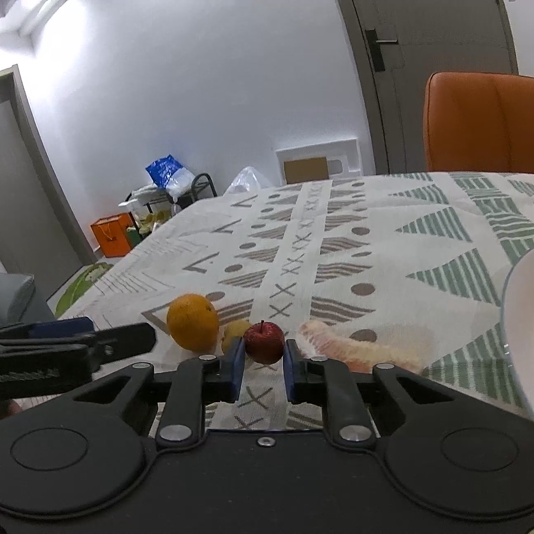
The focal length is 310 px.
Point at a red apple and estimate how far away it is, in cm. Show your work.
Location: (265, 338)
Opposite edges: (260, 363), (266, 322)
Apparent size = sqrt((266 - 260)^2 + (363 - 322)^2) = 41 px
Physical size: about 1.8 cm
Depth = focal length * physical size / apparent size = 310 * 1.8 / 41 = 13.6 cm
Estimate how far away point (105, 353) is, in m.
0.131
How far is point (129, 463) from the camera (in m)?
0.044
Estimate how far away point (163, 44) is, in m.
1.368
